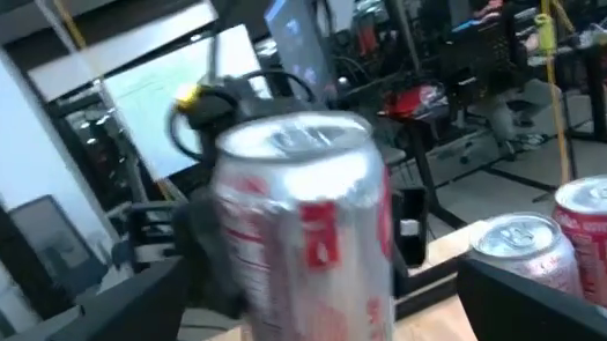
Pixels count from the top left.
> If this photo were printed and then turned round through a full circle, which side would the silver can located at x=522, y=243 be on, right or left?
right
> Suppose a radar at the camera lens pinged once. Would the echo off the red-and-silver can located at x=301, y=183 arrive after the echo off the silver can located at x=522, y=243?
no
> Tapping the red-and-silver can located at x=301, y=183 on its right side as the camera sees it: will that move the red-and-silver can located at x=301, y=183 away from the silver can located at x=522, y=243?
yes
